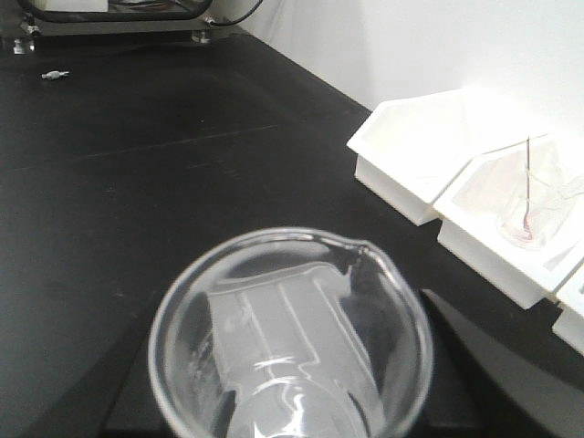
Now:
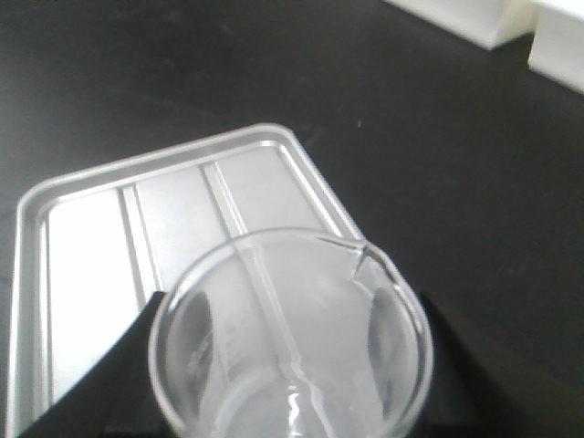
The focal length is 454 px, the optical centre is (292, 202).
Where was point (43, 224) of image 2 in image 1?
hidden
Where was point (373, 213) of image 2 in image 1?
hidden
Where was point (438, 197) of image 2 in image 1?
hidden
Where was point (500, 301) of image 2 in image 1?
hidden
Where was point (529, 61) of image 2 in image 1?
[438, 238]
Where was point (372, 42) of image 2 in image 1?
[353, 212]
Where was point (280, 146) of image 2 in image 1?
hidden
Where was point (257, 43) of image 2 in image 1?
[287, 203]
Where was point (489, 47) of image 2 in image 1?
[417, 225]
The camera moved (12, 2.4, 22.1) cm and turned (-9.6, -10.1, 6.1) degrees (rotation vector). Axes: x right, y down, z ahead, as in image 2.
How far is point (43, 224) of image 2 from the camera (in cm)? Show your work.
Same point in image 1: hidden, so can't triangulate
Depth ≈ 22.5 cm
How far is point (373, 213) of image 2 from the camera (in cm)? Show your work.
Same point in image 1: hidden, so can't triangulate
Depth ≈ 22.7 cm
